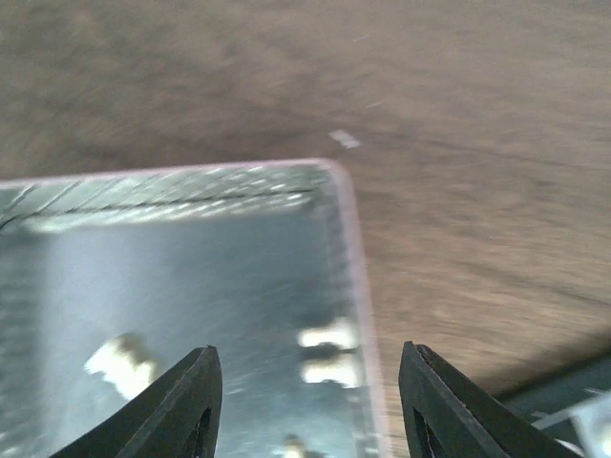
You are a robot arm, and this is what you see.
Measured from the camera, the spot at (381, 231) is 208 millimetres away.
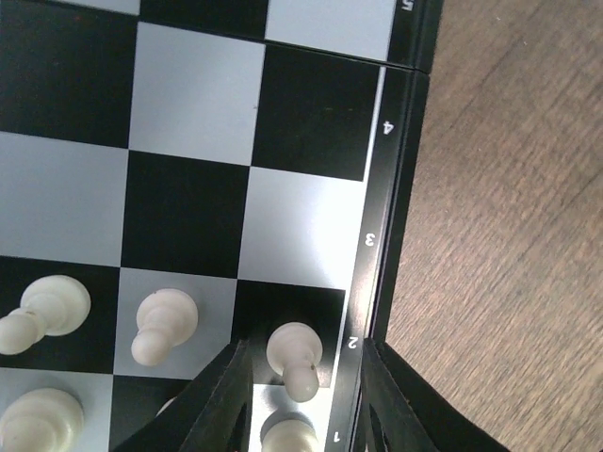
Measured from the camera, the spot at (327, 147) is 101 millimetres away.
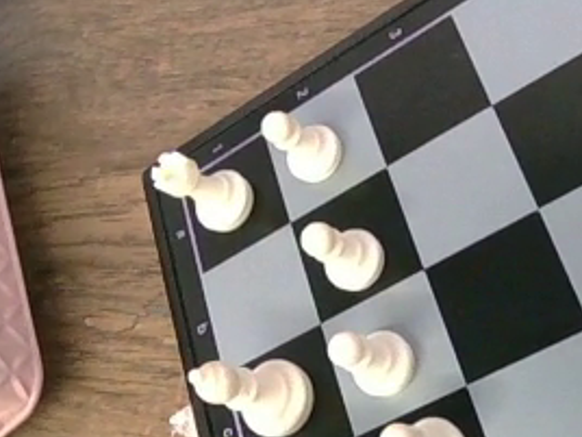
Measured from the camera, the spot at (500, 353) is 190 millimetres away.
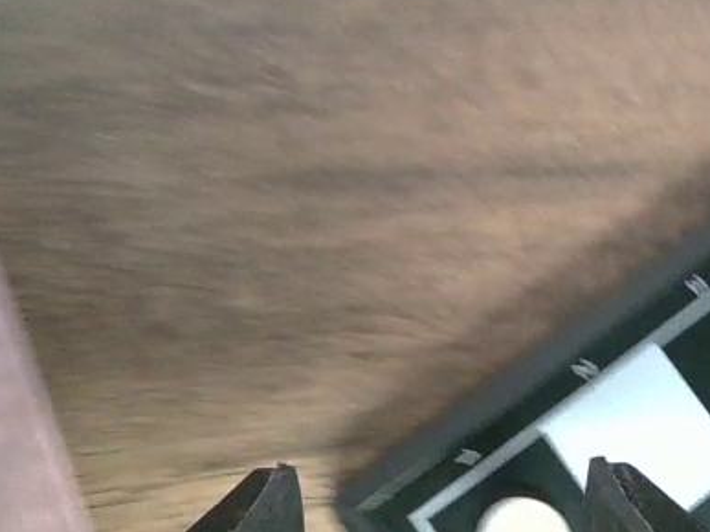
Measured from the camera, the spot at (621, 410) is 151 millimetres away.
